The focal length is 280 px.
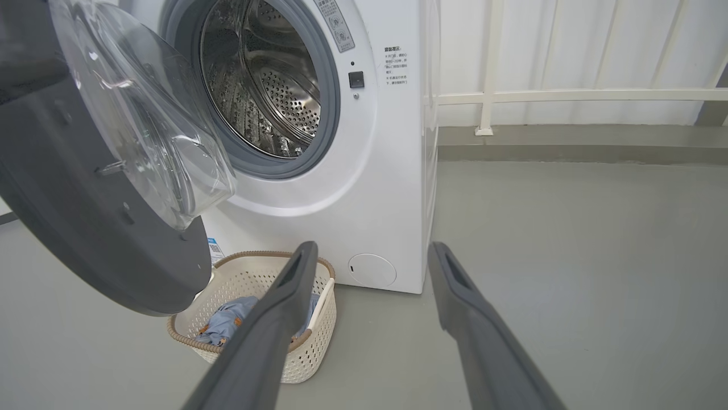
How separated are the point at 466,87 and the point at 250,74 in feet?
2.596

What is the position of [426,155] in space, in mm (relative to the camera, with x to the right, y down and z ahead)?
(108, -82, 467)

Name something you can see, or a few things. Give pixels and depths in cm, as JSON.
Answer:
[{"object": "clothes", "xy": [227, 322], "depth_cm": 50.0}]

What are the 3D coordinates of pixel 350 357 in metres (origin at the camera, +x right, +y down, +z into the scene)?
(-0.020, 0.279, 0.514)

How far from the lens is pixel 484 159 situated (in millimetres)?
1094

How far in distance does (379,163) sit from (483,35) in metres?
0.868

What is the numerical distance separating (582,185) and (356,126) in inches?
33.11

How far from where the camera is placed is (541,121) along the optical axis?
1.164 meters

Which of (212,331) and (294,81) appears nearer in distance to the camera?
(212,331)

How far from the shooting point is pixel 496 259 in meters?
0.667

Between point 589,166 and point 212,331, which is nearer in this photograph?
point 212,331

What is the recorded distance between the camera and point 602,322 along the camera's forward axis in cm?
50.1

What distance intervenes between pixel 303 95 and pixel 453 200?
0.546 metres

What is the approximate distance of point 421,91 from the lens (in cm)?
36.9

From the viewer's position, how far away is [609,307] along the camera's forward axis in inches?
20.61

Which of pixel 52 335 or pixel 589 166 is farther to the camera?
pixel 589 166

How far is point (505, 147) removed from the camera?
3.453ft

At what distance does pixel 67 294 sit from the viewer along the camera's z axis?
2.547ft
